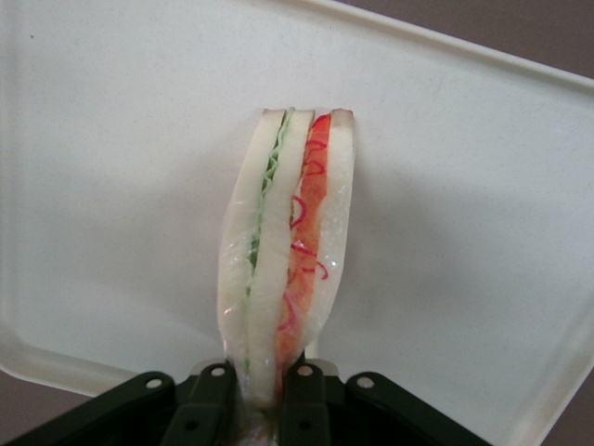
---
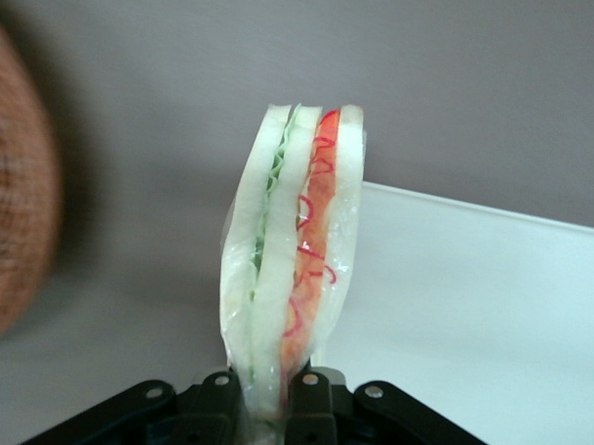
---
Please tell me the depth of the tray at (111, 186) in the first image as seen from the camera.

8.1 inches

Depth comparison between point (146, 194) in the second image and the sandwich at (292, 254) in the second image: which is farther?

point (146, 194) in the second image

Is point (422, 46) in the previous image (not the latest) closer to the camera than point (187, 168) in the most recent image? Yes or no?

yes

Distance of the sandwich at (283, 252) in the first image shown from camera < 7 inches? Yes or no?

yes

